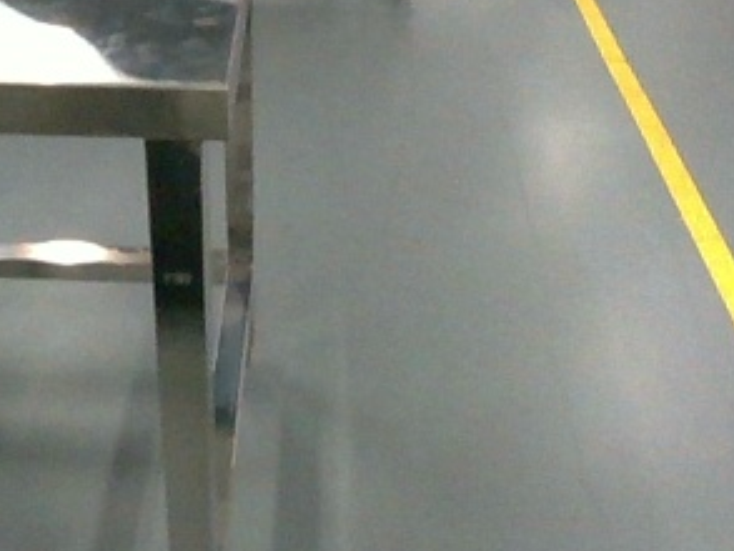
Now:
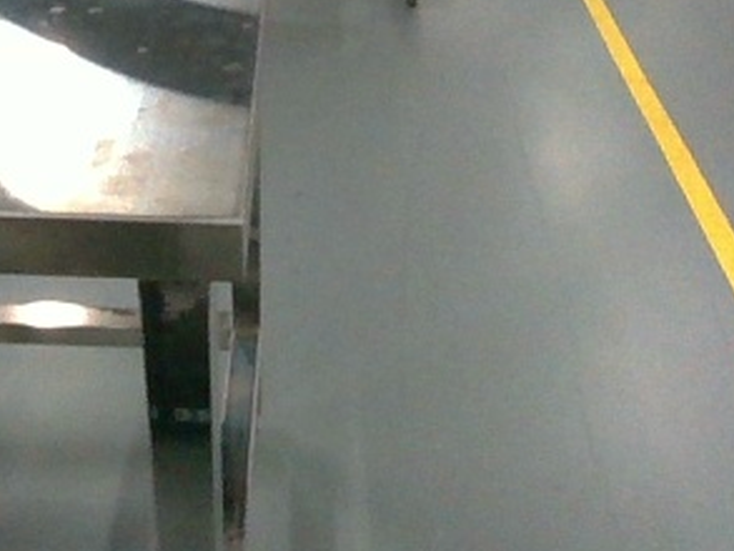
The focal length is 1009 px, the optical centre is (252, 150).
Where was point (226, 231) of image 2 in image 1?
[217, 95]
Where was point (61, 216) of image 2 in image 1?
[84, 86]
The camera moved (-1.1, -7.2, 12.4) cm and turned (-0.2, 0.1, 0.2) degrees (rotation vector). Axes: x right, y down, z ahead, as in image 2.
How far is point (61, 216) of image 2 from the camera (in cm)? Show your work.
Match in image 1: (84, 86)
Lens distortion: small
Without the rotation = (84, 86) rotated by (0.2, -0.1, -0.2) degrees = (82, 83)
Disparity in y = 83 - 216 = -133 px
Pixels from centre = 83 - 150 = -67 px
Depth = (focal length * move down - pixels from centre * move ahead) / disparity = (1009 * (-7.2) - (-67) * 12.4) / (-133) = (-7264.8 - (-830.8)) / (-133) = -6434 / (-133) = 48.4 cm
